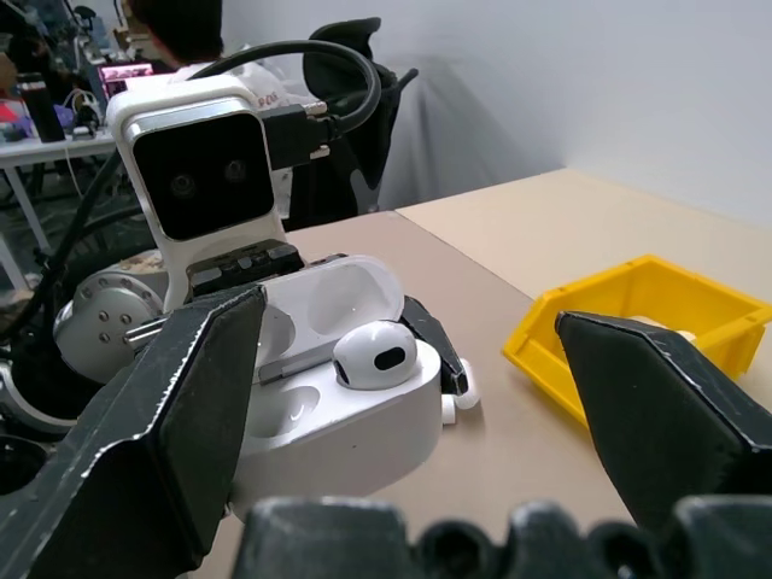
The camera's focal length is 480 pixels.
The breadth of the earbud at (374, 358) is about two centimetres.
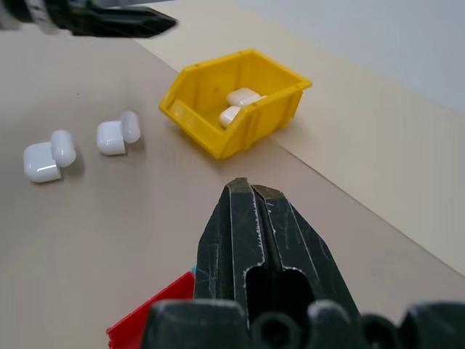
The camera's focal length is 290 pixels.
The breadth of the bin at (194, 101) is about fourteen centimetres.
